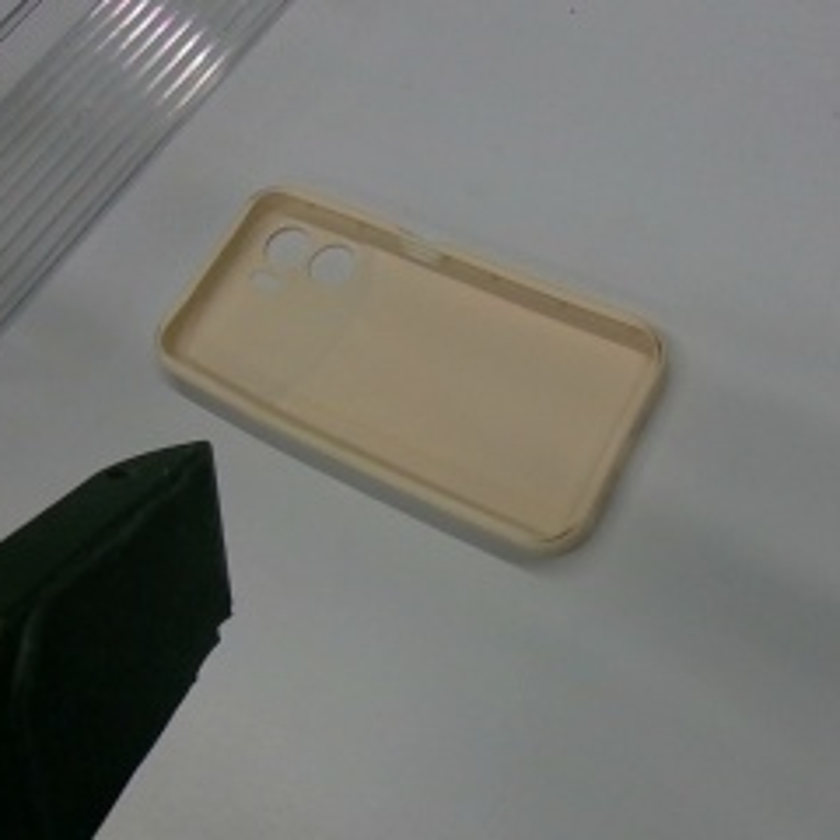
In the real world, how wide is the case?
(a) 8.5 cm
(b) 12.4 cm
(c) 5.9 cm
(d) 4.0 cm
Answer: a
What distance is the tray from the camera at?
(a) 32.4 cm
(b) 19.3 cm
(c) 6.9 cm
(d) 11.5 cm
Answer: a
